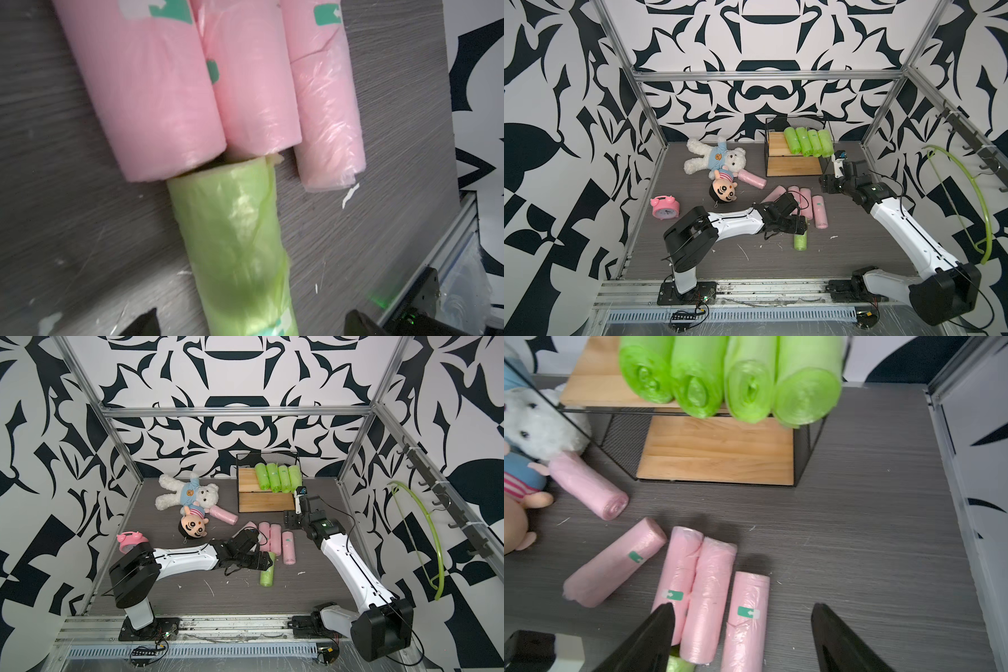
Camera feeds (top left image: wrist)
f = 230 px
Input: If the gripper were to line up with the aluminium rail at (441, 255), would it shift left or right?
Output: right
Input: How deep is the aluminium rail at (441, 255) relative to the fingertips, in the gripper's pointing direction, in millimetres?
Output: around 224 millimetres
